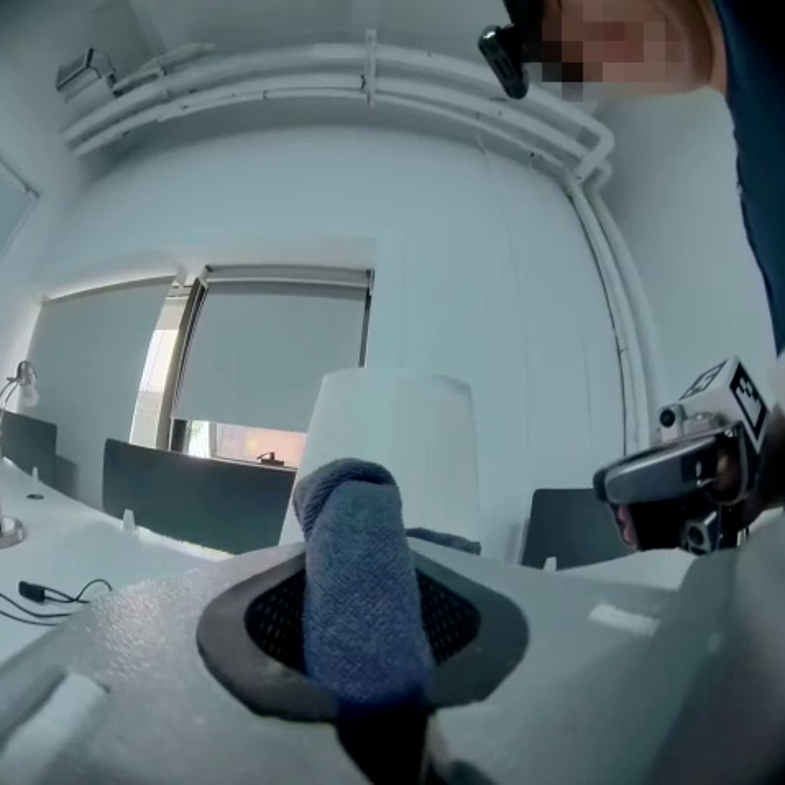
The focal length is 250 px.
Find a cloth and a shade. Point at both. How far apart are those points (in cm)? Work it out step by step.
Cloth: pixel (357, 552), depth ≈ 5.4 cm
Shade: pixel (408, 421), depth ≈ 13.6 cm
Gap across the image ≈ 4.0 cm
Depth gap = 13.6 − 5.4 = 8.2 cm
Distance = √(gap across the image² + depth gap²) = √(4.0² + 8.2²) = 9.1 cm
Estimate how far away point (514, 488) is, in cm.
68.0
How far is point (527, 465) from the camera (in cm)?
69.0
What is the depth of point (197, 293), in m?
0.91
